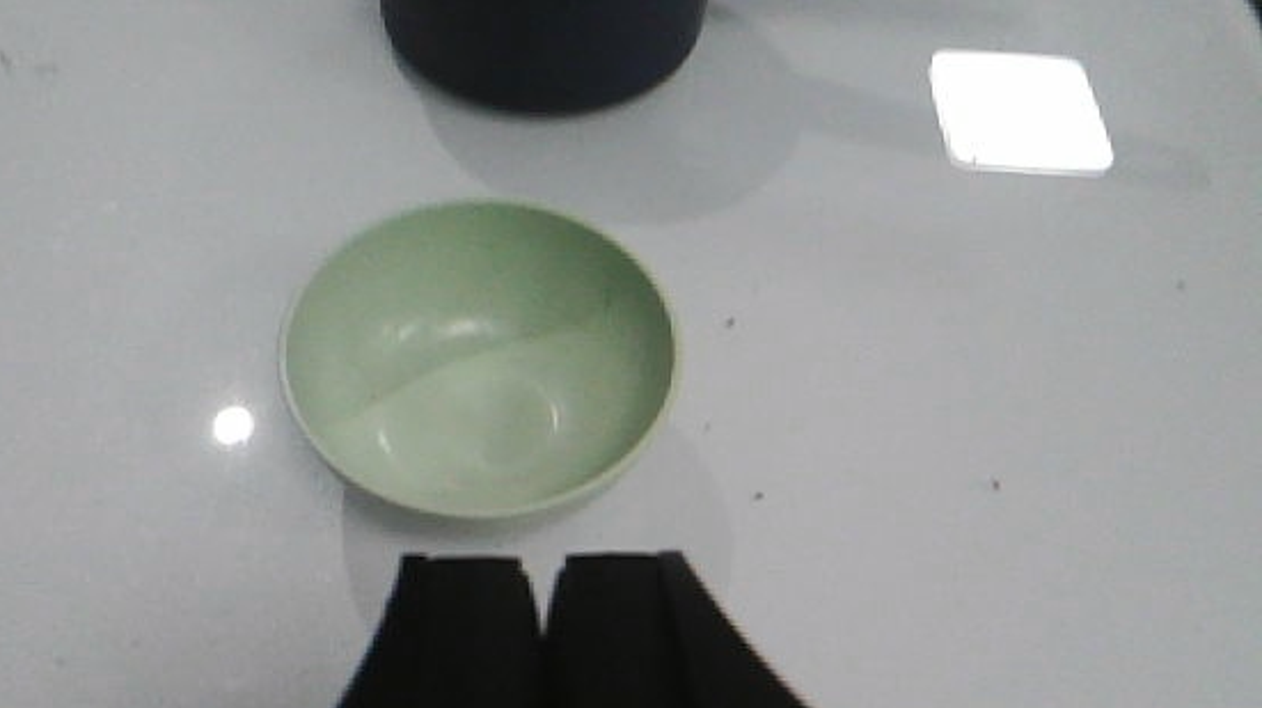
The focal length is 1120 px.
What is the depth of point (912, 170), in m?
0.527
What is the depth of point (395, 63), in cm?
55.7
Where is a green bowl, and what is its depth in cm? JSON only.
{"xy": [479, 351], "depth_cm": 45.8}
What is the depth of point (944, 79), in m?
0.567
